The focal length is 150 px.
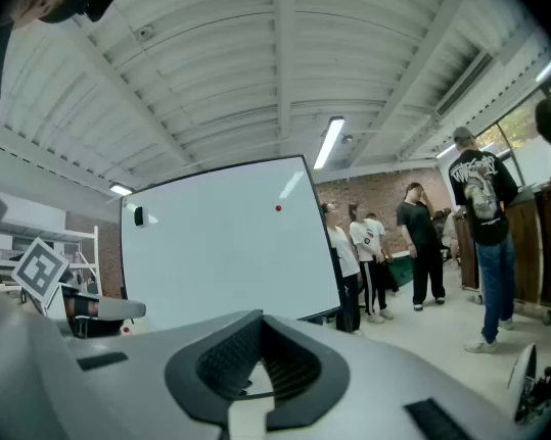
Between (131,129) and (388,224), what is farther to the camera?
(388,224)

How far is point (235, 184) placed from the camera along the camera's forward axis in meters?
0.841

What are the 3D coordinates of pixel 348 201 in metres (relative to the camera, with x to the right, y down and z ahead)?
(1.629, -0.423, 3.338)

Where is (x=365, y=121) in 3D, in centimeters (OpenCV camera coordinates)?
(160.5, -174.2, 233.5)

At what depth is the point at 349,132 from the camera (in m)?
2.191

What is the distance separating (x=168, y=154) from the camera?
1.984 m

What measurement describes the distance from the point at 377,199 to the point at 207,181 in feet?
12.631

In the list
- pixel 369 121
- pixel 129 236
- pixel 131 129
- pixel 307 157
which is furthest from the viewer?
pixel 307 157

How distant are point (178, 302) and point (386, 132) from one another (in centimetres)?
404.2

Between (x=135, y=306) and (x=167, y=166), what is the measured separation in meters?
2.833

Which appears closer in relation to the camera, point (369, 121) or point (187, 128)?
point (187, 128)

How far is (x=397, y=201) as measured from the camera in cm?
342.0

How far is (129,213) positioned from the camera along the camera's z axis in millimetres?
727

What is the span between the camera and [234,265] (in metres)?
0.737

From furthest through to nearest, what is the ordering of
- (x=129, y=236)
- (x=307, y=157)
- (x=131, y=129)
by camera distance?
1. (x=307, y=157)
2. (x=131, y=129)
3. (x=129, y=236)

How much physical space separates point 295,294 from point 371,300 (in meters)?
1.717

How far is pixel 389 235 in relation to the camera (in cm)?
324.5

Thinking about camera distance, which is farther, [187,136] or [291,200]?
[187,136]

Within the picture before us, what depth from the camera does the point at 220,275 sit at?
71.7 centimetres

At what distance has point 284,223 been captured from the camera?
2.684 feet

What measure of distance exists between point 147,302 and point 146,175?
8.367 feet

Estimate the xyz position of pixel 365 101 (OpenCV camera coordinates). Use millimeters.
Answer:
(1364, -1778, 1866)

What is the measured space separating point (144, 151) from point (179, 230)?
1.994 meters
